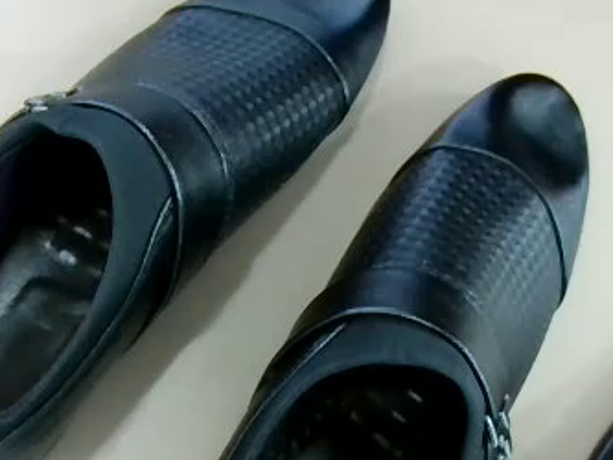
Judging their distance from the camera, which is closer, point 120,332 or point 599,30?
point 120,332

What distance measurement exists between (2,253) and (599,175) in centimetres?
25.5

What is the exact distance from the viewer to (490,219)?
0.774 feet

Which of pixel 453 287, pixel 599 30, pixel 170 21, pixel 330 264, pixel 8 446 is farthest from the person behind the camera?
pixel 599 30

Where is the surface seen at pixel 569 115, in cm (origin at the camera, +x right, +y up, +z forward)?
(11.2, 5.1, 27.1)

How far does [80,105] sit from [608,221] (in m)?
0.234

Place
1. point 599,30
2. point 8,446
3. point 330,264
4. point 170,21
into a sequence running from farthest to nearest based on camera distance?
point 599,30 → point 330,264 → point 170,21 → point 8,446

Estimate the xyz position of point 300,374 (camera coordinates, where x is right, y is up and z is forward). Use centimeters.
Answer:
(-0.2, -3.7, 17.0)

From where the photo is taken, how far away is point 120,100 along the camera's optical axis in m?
0.186

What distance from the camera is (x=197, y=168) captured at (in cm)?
19.6

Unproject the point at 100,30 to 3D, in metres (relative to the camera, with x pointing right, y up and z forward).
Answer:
(-0.093, 0.091, 0.285)

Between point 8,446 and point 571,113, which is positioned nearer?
point 8,446

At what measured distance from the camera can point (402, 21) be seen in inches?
11.92

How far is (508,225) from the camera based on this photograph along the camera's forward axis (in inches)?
9.38

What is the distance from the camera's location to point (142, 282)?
180 mm

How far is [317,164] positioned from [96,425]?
0.455 ft

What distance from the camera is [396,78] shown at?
295mm

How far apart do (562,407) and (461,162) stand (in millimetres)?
115

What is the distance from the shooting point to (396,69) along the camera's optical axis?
11.65 inches

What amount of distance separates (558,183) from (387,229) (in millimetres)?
81

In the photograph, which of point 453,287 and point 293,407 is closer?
point 293,407

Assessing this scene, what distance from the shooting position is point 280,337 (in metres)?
0.261

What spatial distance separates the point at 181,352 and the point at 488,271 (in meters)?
0.120
